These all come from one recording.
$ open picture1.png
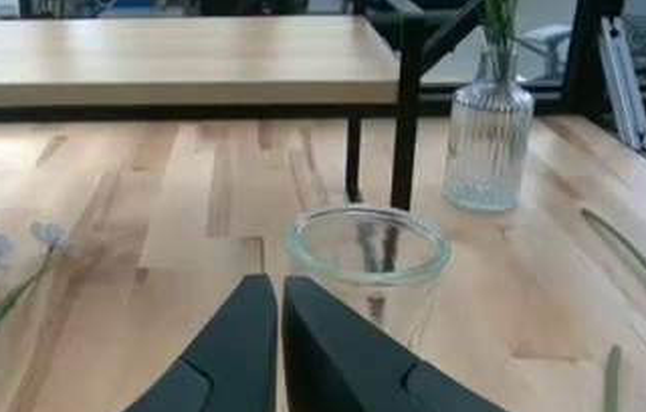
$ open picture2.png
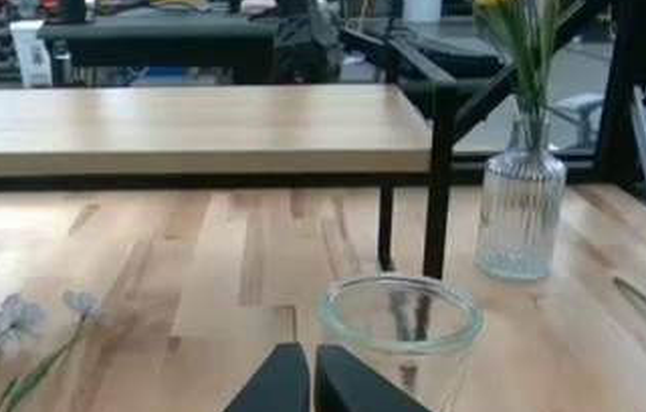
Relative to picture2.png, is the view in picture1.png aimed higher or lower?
Lower.
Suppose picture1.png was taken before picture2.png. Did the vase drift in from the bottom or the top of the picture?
The top.
